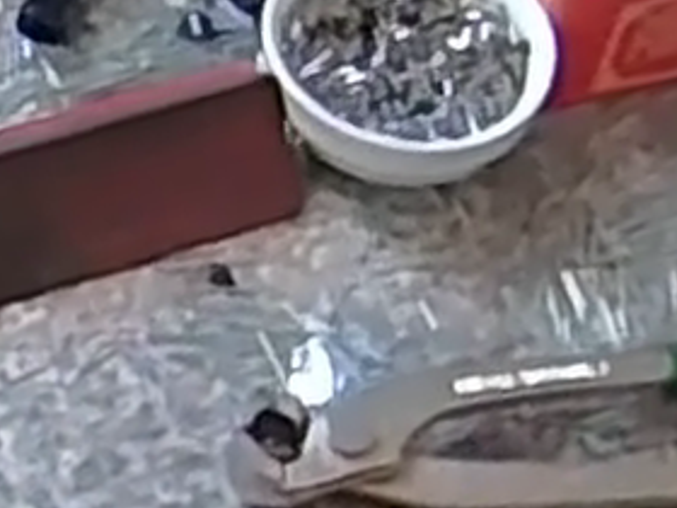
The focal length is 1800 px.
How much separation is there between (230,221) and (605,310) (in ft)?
0.312

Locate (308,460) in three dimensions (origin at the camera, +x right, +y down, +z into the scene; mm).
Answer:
(-7, 46, 399)

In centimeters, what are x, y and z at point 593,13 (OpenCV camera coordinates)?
(6.4, -6.0, 45.9)

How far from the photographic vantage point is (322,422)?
0.406m

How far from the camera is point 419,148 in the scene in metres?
0.450

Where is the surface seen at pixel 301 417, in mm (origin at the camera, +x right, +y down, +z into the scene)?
(-9, 37, 405)

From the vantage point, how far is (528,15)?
473 mm

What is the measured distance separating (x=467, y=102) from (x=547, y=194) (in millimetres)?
34

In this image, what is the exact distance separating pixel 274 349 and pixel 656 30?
0.133 metres

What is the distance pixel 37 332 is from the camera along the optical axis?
425mm

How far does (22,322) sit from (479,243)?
11.6 centimetres

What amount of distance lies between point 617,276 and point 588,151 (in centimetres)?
4.0

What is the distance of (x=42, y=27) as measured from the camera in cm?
47.0

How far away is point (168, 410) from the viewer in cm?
41.7

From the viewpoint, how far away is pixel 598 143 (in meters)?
0.486

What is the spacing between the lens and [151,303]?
435 mm

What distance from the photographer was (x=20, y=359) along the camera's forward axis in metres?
0.419
